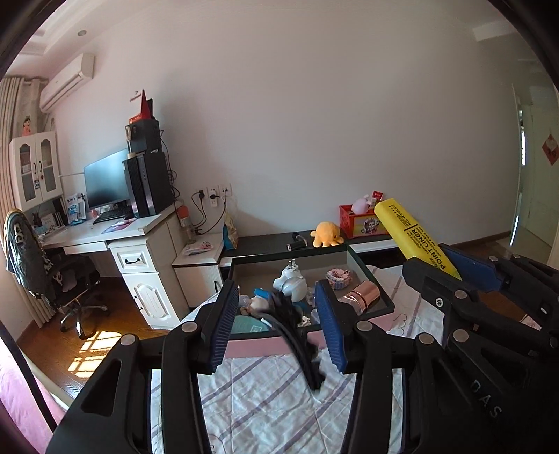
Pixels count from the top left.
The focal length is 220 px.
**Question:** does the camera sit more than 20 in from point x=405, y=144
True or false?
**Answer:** True.

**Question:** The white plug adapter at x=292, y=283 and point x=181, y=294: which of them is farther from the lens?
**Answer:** The farther one is point x=181, y=294.

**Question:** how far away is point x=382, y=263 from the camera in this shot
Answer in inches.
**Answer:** Point x=382, y=263 sits about 47.6 in away.

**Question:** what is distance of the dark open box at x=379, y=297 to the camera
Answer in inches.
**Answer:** Somewhere near 12.2 in.

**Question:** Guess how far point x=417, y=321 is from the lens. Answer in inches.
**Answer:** Approximately 11.8 in.

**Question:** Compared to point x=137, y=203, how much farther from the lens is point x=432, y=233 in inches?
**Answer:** Around 19.7 in, I think.

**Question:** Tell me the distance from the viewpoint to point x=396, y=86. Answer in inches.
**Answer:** The depth is 45.6 in.

